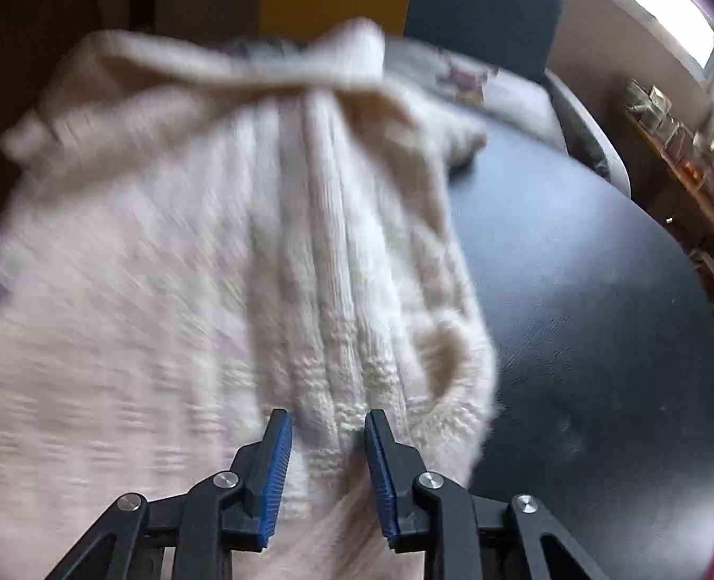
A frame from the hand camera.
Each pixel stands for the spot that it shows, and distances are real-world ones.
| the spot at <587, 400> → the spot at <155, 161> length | 12 inches |
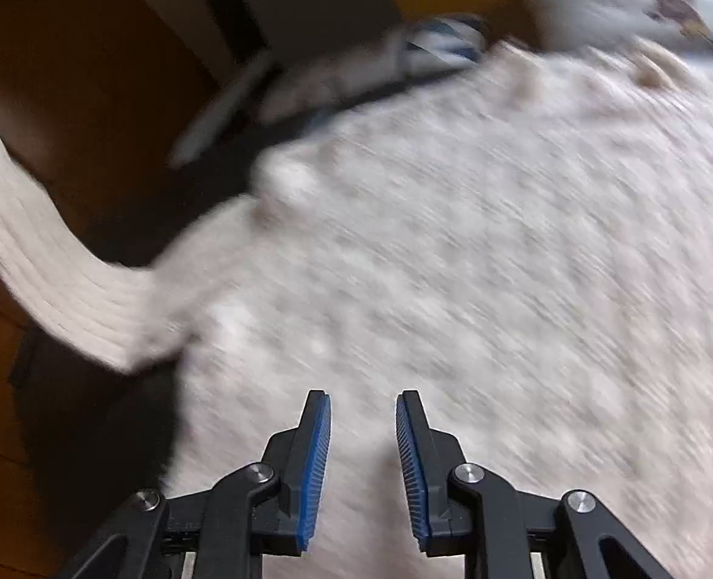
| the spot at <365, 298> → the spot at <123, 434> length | 9 inches |
